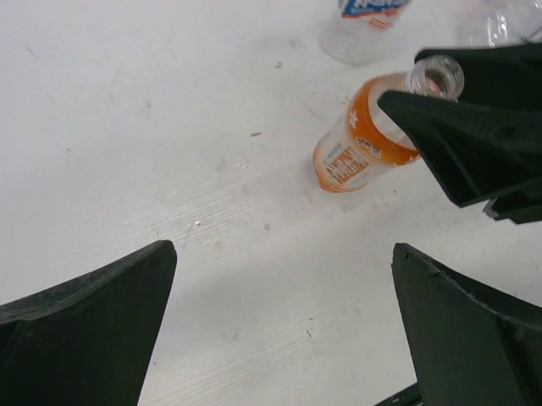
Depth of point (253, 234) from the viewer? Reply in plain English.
42.0 cm.
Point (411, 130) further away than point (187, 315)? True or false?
False.
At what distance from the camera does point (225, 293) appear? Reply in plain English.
40.8 cm, roughly.
